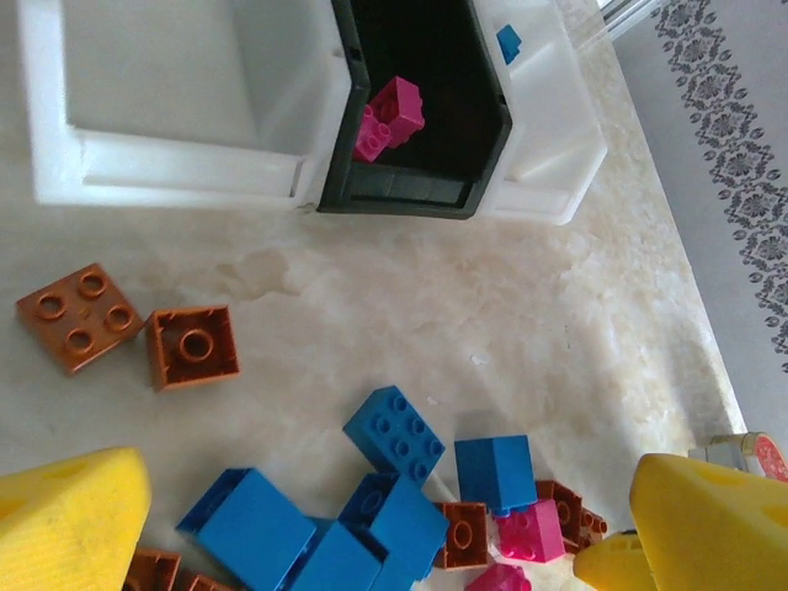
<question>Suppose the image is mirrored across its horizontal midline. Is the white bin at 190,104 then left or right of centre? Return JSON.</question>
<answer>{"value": "left"}</answer>
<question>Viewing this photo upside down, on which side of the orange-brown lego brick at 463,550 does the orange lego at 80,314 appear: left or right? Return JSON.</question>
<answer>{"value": "right"}</answer>
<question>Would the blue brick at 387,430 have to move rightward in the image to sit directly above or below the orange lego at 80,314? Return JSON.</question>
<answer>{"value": "no"}</answer>
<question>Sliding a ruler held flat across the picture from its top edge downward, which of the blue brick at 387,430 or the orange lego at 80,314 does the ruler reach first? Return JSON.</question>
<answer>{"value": "the orange lego"}</answer>
